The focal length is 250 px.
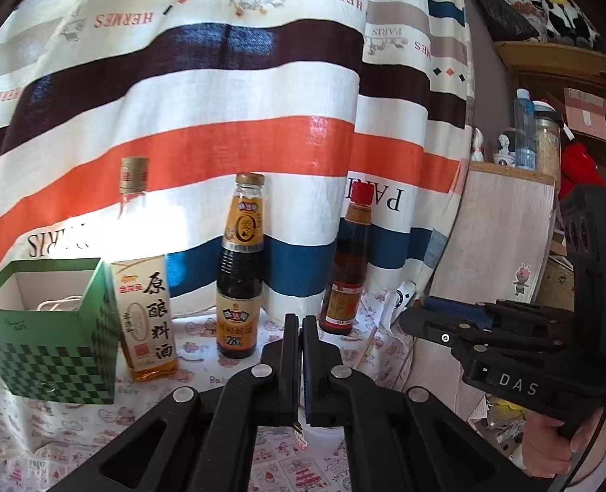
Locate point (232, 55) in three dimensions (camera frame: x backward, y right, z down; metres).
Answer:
(-0.212, -0.076, -0.215)

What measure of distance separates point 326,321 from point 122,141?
0.393m

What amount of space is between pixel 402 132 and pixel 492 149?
18.9 cm

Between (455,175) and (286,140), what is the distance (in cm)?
30.1

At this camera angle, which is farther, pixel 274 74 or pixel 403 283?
pixel 403 283

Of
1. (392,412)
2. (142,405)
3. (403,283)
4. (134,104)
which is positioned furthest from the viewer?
(403,283)

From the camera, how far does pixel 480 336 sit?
100 millimetres

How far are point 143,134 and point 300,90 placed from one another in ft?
0.554

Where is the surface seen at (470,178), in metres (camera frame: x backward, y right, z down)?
(-0.350, 0.288, -0.119)

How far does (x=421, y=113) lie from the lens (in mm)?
311

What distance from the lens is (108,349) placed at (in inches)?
8.25

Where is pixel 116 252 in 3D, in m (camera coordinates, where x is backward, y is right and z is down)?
(-0.183, -0.171, 0.004)

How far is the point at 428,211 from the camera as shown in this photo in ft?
1.326

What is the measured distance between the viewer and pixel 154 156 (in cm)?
21.6

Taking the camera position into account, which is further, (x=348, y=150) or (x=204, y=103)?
(x=348, y=150)

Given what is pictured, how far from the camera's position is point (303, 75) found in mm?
217

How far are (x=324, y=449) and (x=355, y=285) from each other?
0.269m

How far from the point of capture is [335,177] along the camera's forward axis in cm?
26.0

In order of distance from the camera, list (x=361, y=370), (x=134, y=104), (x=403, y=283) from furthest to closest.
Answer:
(x=403, y=283)
(x=361, y=370)
(x=134, y=104)

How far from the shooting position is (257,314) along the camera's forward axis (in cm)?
31.0

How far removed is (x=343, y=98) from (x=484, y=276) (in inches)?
13.51

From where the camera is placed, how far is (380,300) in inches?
18.41

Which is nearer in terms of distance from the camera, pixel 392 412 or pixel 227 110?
pixel 392 412
